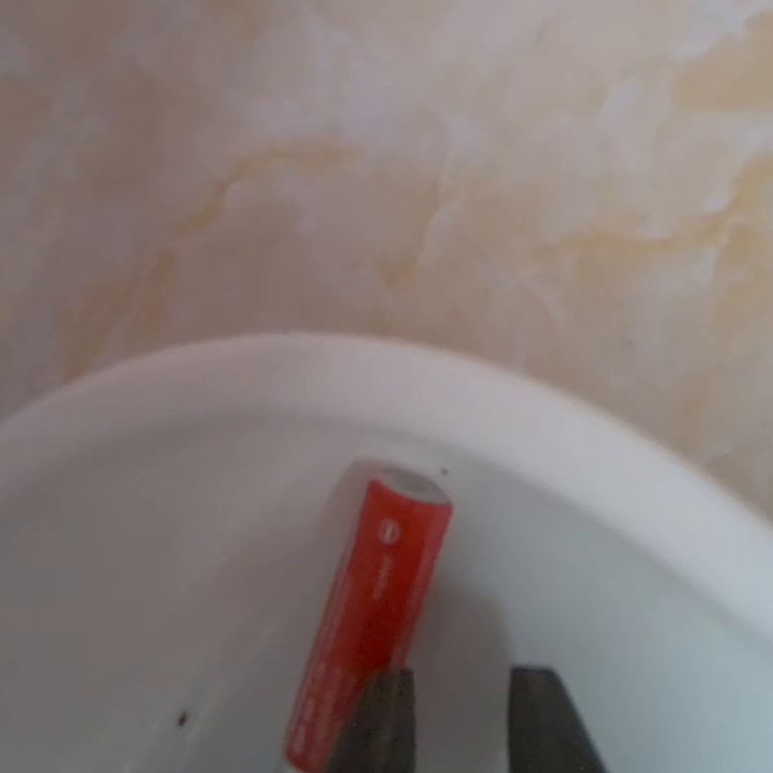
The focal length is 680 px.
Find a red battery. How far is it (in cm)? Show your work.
Position in the image: (380, 588)
Opposite edges: (319, 628), (406, 656)
Span in pixels = √((406 − 319)² + (656 − 628)²) = 91 px
Actual span ≈ 1.5 cm
Distance = focal length × actual span / span in pixels = 680 × 1.5 / 91 = 11.2 cm
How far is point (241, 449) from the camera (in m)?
0.12
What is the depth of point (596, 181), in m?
0.11
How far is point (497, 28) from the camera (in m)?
0.12
